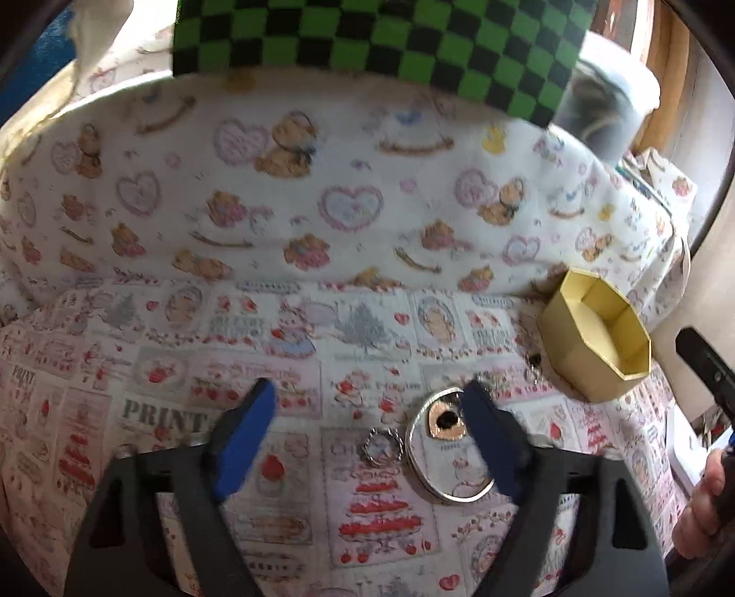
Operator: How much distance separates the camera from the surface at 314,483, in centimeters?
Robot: 11.1 cm
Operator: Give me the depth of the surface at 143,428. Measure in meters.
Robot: 0.101 m
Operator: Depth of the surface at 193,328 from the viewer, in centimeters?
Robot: 14.9 cm
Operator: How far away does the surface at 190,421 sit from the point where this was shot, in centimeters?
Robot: 11.2 cm
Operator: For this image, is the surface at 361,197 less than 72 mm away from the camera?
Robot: No
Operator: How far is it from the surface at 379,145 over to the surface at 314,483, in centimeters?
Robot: 16.6 cm
